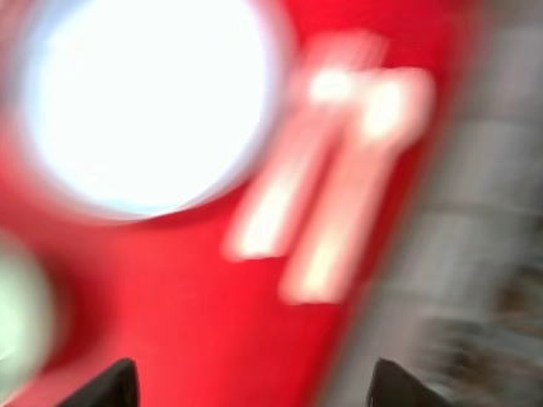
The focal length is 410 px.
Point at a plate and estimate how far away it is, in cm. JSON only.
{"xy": [146, 102], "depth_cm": 29.0}
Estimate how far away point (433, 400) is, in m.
0.07
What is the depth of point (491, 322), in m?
0.26
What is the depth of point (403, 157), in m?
0.27
